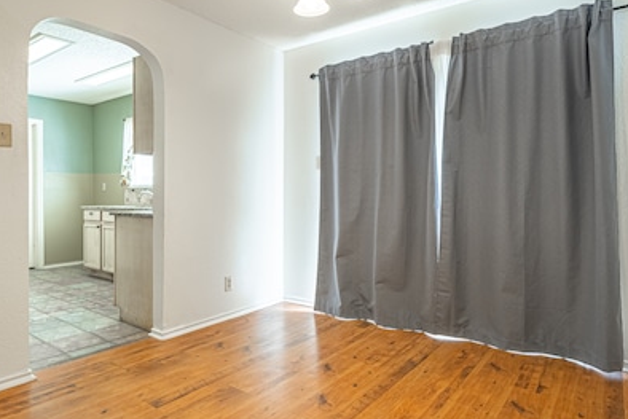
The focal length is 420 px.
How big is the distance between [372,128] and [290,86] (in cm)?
107

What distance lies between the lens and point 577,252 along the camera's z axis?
274 centimetres

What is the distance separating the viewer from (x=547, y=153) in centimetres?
279

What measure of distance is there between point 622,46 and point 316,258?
266 cm

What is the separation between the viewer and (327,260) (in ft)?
12.2

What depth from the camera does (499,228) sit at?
2937mm

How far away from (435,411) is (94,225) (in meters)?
4.70

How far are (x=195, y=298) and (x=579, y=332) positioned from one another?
2569mm

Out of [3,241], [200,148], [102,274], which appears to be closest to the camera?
[3,241]

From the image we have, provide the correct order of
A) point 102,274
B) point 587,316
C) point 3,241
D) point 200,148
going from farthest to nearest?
point 102,274, point 200,148, point 587,316, point 3,241

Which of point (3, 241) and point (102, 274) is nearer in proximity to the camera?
point (3, 241)

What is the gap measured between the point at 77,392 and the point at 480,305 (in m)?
2.56

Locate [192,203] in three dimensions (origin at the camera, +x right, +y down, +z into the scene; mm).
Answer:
(-959, -54, 3177)

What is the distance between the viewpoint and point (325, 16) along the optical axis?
11.0ft

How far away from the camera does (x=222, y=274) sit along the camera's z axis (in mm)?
3468

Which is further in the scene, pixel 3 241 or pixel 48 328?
pixel 48 328

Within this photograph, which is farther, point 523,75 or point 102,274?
point 102,274

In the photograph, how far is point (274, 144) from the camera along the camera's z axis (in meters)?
4.03

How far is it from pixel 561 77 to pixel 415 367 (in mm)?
1984

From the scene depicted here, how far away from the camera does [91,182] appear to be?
638 cm

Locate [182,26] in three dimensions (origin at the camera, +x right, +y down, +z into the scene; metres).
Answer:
(-1.01, -1.40, 3.05)

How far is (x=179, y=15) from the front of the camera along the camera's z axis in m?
3.02

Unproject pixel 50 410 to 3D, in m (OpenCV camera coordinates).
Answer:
(-1.28, 0.97, 1.95)
